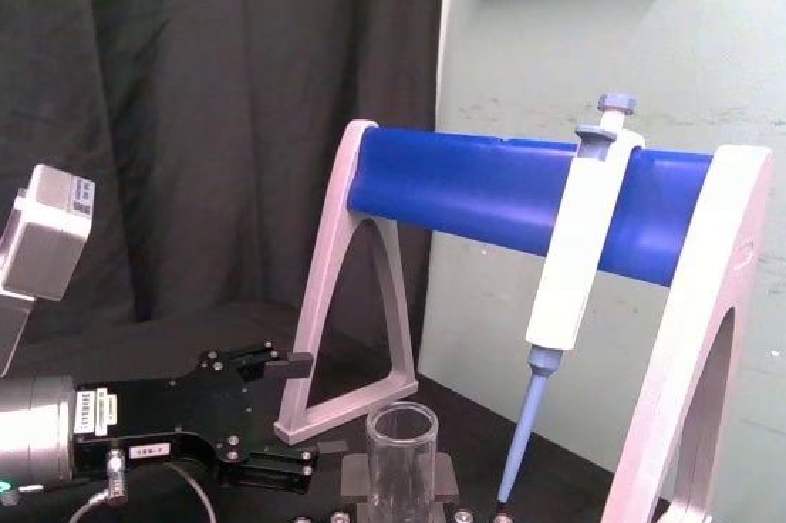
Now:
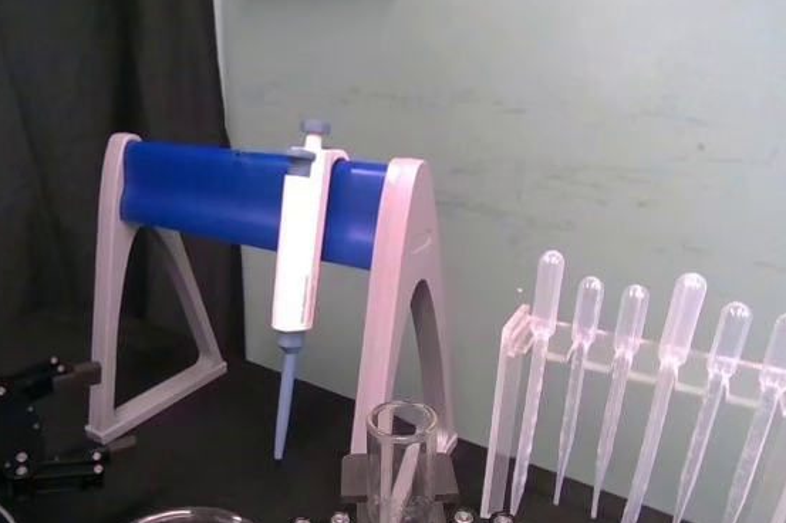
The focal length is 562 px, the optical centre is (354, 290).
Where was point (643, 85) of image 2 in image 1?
out of view
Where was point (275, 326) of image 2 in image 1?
[530, 339]
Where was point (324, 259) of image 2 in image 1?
[602, 268]
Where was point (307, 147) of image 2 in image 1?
[604, 126]
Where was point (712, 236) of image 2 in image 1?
out of view
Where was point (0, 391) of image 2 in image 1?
[217, 366]
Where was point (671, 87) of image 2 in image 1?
out of view
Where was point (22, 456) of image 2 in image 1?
[233, 440]
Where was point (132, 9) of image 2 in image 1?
[364, 18]
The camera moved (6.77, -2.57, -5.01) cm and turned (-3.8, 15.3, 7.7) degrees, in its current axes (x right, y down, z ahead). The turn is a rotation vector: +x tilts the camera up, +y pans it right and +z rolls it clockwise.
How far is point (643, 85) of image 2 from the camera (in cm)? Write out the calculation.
In image 1: out of view, so can't triangulate
Depth by eye: about 62.1 cm
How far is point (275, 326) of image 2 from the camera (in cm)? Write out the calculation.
In image 1: (530, 339)
Lens distortion: small
With the camera's turn undone = (530, 339) rotated by (3.8, -15.3, -7.7) degrees = (377, 287)
Disparity in x = 377 - 275 = 102 px
Pixels from centre = 377 - 354 = 23 px
Depth = (focal length * move right - pixels from centre * move ahead) / disparity = (562 * 6.77 - 23 * (-5.01)) / 102 = (3804.74 - (-115.23)) / 102 = 3919.97 / 102 = 38.4 cm
